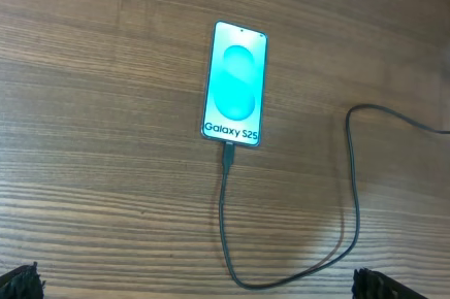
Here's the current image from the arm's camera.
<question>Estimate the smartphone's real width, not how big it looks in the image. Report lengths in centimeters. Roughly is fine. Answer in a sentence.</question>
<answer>I'd say 7 centimeters.</answer>
